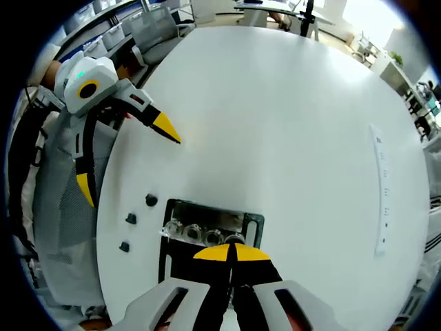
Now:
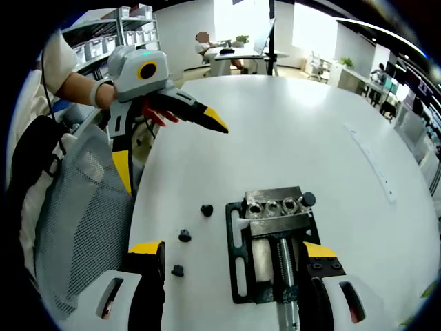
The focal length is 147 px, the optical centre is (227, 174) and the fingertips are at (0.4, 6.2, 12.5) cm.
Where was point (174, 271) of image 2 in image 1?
[121, 247]
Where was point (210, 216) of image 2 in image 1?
[153, 206]
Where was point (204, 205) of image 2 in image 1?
[149, 195]
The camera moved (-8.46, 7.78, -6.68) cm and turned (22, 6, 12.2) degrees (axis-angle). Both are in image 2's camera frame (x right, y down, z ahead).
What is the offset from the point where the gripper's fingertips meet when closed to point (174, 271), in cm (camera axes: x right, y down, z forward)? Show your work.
In image 1: (121, 247)
Lens distortion: too large to triangulate
Depth by eye ≈ 15.8 cm
Right of the camera ≈ -7.2 cm
Down from the camera ≈ 13.2 cm
From the fingertips = (right, down, depth) - fingertips = (-7.2, 13.2, 15.8) - (0.4, 6.2, 12.5) = (-7.6, 7.0, 3.3) cm
Between the fingers? no
